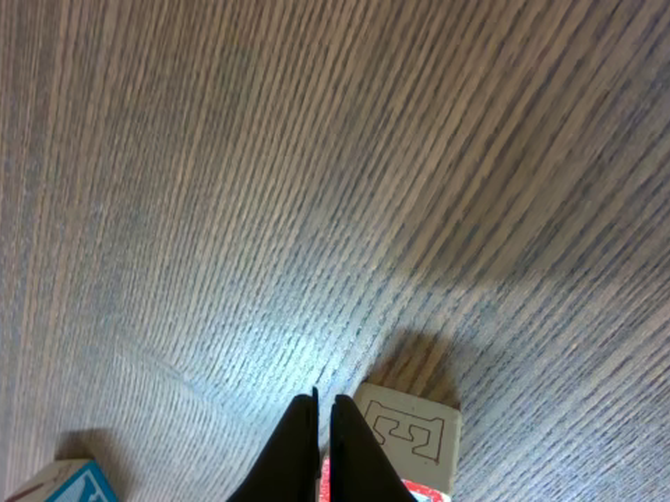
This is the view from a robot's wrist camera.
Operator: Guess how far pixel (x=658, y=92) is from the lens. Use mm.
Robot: Estimated at 88mm.
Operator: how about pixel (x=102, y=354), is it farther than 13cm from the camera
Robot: Yes
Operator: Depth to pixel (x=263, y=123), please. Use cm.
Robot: Pixel (x=263, y=123) sits about 11.7cm away.
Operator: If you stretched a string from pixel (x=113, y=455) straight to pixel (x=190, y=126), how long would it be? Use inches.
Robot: approx 5.9in
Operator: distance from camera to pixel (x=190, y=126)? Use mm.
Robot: 125mm from the camera.
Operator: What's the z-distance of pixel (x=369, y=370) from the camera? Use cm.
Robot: It's about 13.2cm away.
